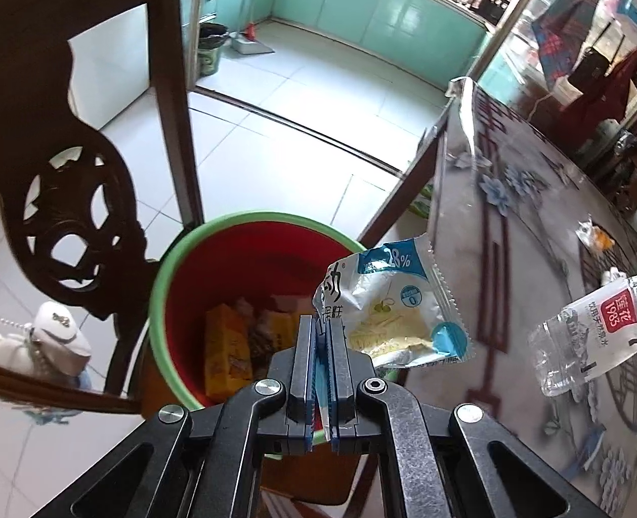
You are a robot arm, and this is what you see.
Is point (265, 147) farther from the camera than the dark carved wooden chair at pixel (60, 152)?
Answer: yep
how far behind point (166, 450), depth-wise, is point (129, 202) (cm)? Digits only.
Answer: 25.1
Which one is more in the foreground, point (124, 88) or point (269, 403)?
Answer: point (269, 403)
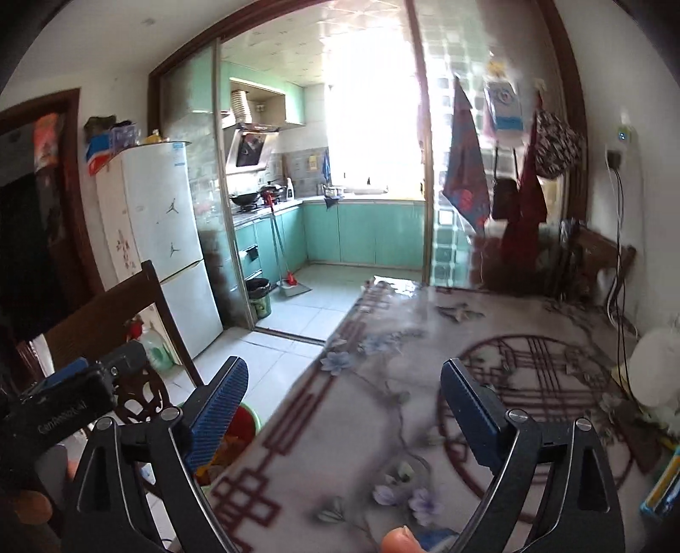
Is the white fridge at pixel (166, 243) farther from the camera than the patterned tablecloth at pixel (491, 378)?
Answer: yep
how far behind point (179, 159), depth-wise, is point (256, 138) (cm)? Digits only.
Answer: 102.1
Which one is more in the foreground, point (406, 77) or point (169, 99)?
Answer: point (169, 99)
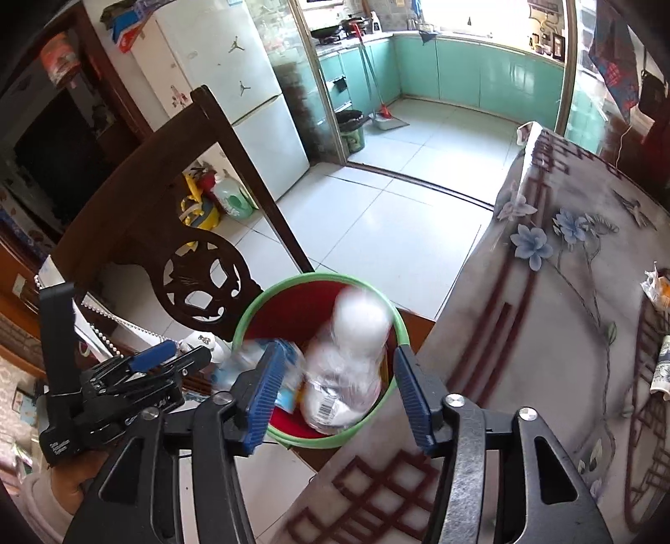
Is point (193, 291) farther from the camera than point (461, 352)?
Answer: yep
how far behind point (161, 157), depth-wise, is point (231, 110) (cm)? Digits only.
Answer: 75.1
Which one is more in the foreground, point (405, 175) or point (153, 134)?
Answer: point (153, 134)
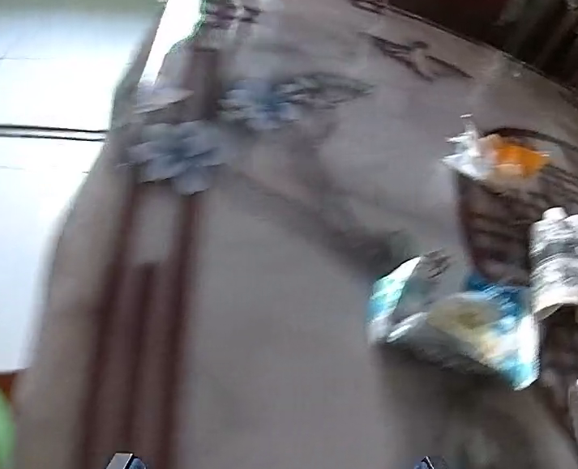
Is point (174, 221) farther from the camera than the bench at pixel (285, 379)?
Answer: yep
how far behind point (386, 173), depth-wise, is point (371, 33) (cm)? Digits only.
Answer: 16.9
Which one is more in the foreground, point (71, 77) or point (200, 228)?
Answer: point (200, 228)
